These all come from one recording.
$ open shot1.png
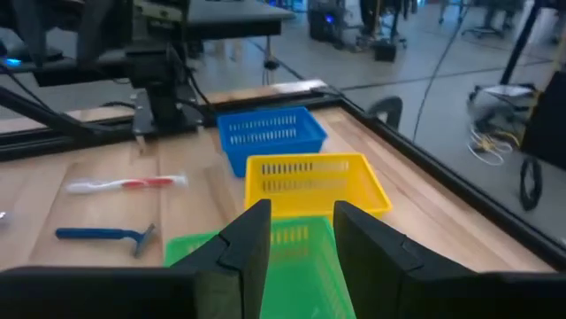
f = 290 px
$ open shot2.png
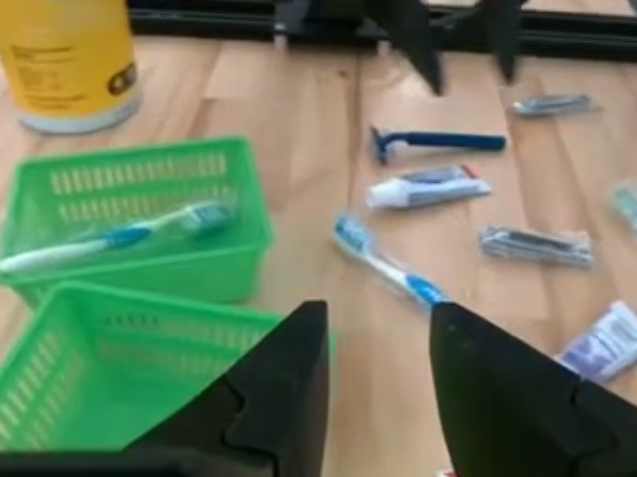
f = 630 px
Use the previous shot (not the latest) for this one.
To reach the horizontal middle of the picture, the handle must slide right.
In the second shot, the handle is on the right.
